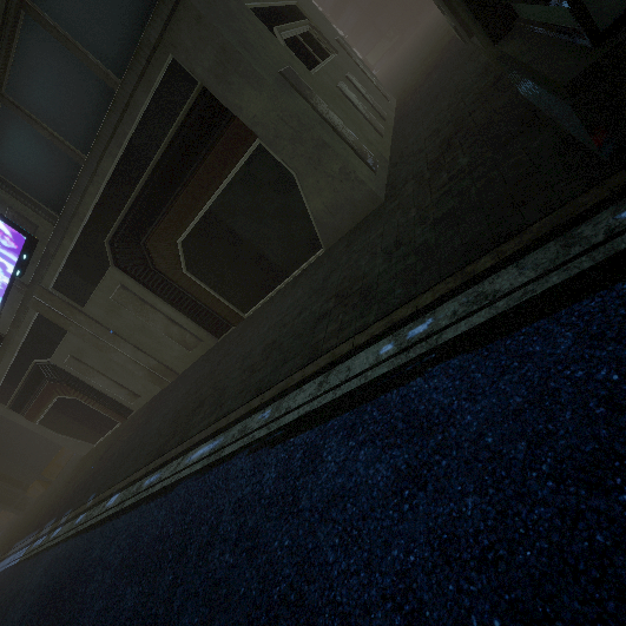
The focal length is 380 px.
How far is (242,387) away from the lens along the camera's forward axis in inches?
346

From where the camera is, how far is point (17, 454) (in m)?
26.9

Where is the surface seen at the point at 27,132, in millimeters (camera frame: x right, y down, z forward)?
(-7823, -4969, 10401)

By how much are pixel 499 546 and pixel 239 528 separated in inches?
147

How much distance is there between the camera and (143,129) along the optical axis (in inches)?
376

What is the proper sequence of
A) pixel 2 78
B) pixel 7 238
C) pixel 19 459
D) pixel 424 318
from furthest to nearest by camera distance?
1. pixel 19 459
2. pixel 7 238
3. pixel 2 78
4. pixel 424 318

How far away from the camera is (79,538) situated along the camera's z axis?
11.8 m

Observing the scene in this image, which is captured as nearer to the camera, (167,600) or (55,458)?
(167,600)

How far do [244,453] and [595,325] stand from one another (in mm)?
5522

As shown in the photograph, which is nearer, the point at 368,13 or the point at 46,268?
the point at 46,268

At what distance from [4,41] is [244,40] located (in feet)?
18.5

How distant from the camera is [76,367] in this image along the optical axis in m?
17.1

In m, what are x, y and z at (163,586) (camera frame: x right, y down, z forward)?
(-2.26, 4.12, 5.93)

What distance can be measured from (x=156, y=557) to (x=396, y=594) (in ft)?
17.9

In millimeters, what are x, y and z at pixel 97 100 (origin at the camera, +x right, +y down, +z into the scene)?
(-5410, -5344, 9436)

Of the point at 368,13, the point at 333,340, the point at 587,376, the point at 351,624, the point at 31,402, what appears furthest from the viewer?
the point at 368,13

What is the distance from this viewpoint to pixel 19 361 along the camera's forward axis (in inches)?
709

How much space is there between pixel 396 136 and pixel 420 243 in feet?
27.8

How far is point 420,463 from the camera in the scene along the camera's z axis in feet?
11.7

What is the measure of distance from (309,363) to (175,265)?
24.1 feet

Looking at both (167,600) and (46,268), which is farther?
(46,268)

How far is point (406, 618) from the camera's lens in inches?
111

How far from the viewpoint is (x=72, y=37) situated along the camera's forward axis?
859 cm
